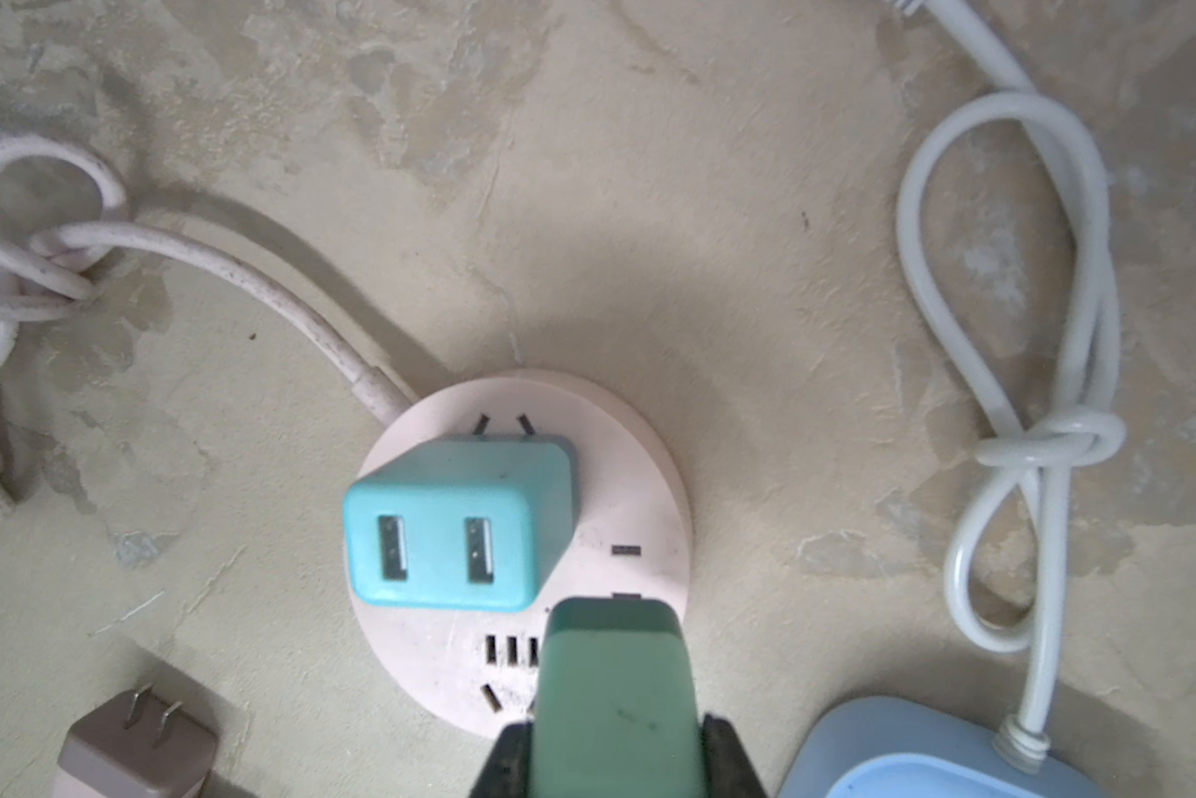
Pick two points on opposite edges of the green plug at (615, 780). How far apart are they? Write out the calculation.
Physical size: about 2.4 cm
Opposite edges: (530, 780), (705, 780)
Size in pixels = 705 - 530 = 175 px
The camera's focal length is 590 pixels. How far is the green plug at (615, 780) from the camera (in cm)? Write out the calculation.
Depth = focal length * physical size / size in pixels = 590 * 2.4 / 175 = 8.1 cm
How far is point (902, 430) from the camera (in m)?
0.173
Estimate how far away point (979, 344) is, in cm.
16.6
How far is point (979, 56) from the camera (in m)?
0.149
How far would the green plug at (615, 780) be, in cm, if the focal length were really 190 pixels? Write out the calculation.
Depth = focal length * physical size / size in pixels = 190 * 2.4 / 175 = 2.6 cm
